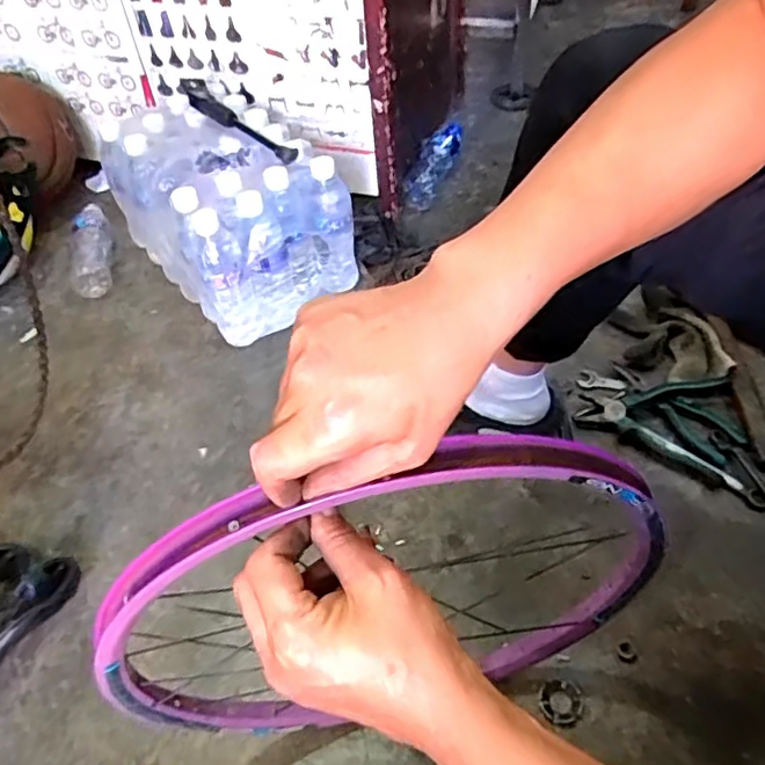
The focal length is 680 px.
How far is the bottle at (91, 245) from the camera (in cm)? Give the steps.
Edge pixels: (91, 203), (91, 298)
Physical size ≈ 16.0 cm
Apparent size = 298 - 203 = 95 px
Distance = focal length * physical size / apparent size = 680 * 16.0 / 95 = 114.5 cm
